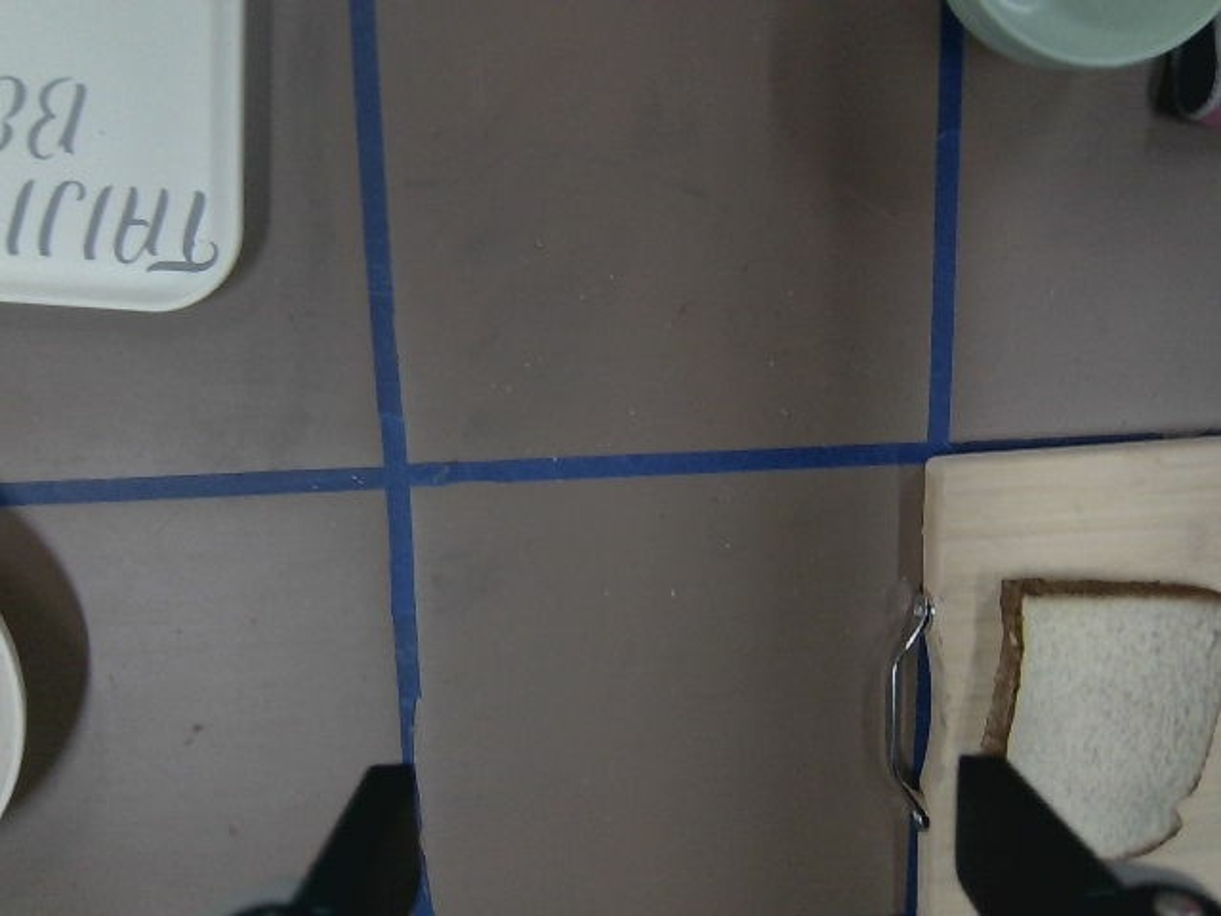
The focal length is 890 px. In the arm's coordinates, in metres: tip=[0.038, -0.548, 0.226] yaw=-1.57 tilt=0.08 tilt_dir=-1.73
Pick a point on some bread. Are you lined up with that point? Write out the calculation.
Bread: at (1109, 672)
Going straight down, the gripper lands at: (600, 527)
Offset right in the picture ≈ 0.222 m
Offset up in the picture ≈ -0.069 m
Picture right, in the arm's axes = (cos(yaw), sin(yaw)) = (cos(-1.57), sin(-1.57)) = (0.001, -1.000)
Picture up, in the arm's axes = (-sin(yaw), cos(yaw)) = (1.000, 0.001)
Move = offset right × picture right + offset up × picture up = 0.222 × (0.001, -1.000) + (-0.069) × (1.000, 0.001) = (-0.069, -0.222) m
New position = tip + move = (0.038, -0.548) + (-0.069, -0.222) = (-0.031, -0.770) m
Distance to move = √((-0.069)² + (-0.222)²) = 0.232 m
Lined up (within 0.02 m)? 0.232 ≥ 0.02, so no
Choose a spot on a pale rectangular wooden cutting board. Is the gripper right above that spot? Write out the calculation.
Pale rectangular wooden cutting board: at (1099, 510)
Going straight down, the gripper lands at: (600, 527)
Offset right in the picture ≈ 0.219 m
Offset up in the picture ≈ 0.002 m
Picture right, in the arm's axes = (cos(yaw), sin(yaw)) = (cos(-1.57), sin(-1.57)) = (0.001, -1.000)
Picture up, in the arm's axes = (-sin(yaw), cos(yaw)) = (1.000, 0.001)
Move = offset right × picture right + offset up × picture up = 0.219 × (0.001, -1.000) + 0.002 × (1.000, 0.001) = (0.002, -0.219) m
New position = tip + move = (0.038, -0.548) + (0.002, -0.219) = (0.040, -0.767) m
Distance to move = √(0.002² + (-0.219)²) = 0.219 m
Lined up (within 0.02 m)? 0.219 ≥ 0.02, so no
